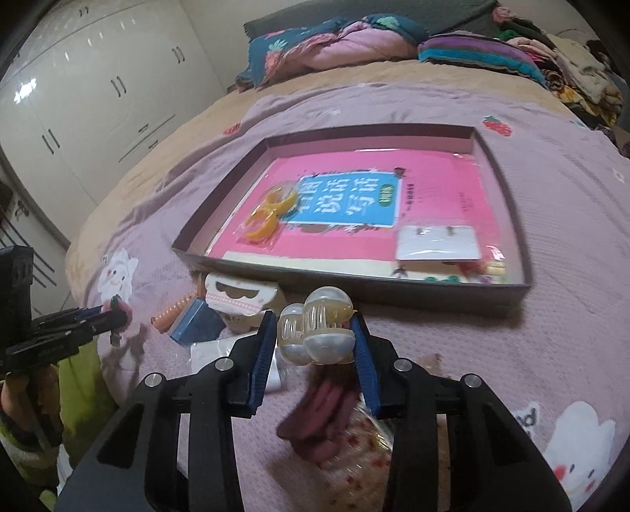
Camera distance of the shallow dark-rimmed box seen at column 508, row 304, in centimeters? 11.3 cm
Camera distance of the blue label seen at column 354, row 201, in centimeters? 23.3 cm
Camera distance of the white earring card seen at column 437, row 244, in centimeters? 16.4 cm
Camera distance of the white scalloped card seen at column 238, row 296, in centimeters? 18.2 cm
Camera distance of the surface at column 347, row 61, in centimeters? 90.5 cm
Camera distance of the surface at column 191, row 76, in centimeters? 180.4 cm
